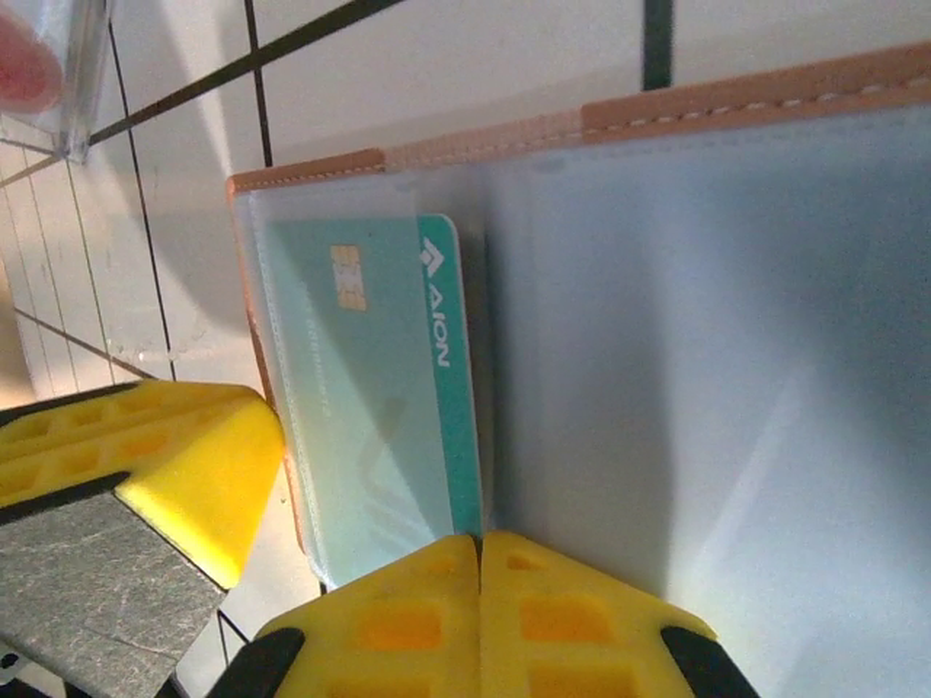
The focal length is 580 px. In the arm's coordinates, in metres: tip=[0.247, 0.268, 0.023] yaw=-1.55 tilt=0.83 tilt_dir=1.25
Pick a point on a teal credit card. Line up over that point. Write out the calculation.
Teal credit card: pixel (367, 304)
Where the gripper would land: (513, 546)
Error right in the image: about -0.027 m
Error up in the image: about 0.041 m
Image right, in the arm's axes = (cos(yaw), sin(yaw)) = (cos(-1.55), sin(-1.55)) = (0.021, -1.000)
Image up, in the arm's axes = (-sin(yaw), cos(yaw)) = (1.000, 0.021)
Move = error right * image right + error up * image up = -0.027 * (0.021, -1.000) + 0.041 * (1.000, 0.021) = (0.040, 0.028) m
Goal = tip + move = (0.247, 0.268) + (0.040, 0.028) = (0.287, 0.296) m
Length of the move = sqrt(0.040^2 + 0.028^2) = 0.049 m
Already lined up (within 0.02 m)? 0.049 >= 0.02, so no
